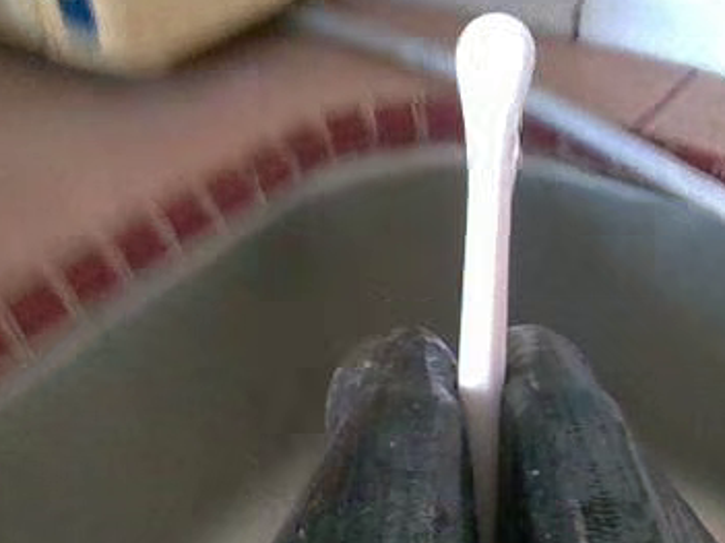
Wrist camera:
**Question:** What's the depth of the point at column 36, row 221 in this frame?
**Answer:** 10.4 inches

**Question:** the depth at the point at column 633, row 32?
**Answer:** 13.6 inches

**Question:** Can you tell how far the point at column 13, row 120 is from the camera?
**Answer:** 12.3 inches

